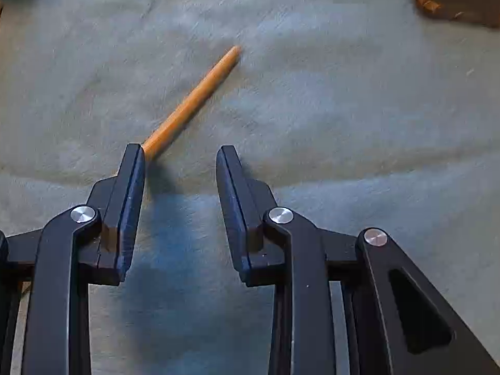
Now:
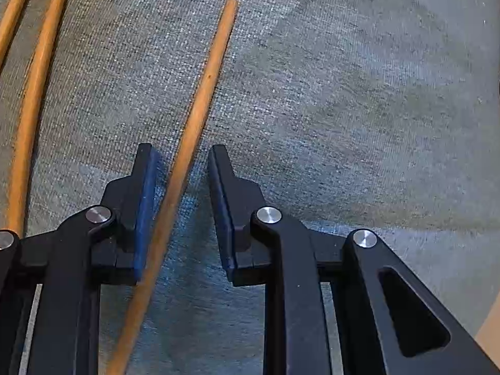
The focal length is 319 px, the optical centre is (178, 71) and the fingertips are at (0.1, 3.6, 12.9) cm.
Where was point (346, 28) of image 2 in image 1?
[190, 16]
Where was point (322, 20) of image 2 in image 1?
[166, 18]
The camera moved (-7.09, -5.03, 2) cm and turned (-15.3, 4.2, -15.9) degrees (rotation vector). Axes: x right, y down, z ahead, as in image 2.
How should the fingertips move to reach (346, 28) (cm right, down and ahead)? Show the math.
Same point in image 1: (190, 16)
Lens distortion: too large to triangulate
Depth by eye: about 13.5 cm
Right of the camera: about 8.0 cm
Down from the camera: about -2.0 cm
From the fingertips = (right, down, depth) - fingertips = (8.0, -2.0, 13.5) - (0.1, 3.6, 12.9) = (7.9, -5.6, 0.6) cm
Between the fingers? no
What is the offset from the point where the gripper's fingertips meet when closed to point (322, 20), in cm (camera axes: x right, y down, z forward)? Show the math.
Same point in image 1: (166, 18)
Lens distortion: too large to triangulate
Depth by eye: about 13.6 cm
Right of the camera: about 6.7 cm
Down from the camera: about -2.4 cm
From the fingertips = (right, down, depth) - fingertips = (6.7, -2.4, 13.6) - (0.1, 3.6, 12.9) = (6.6, -6.0, 0.7) cm
Between the fingers? no
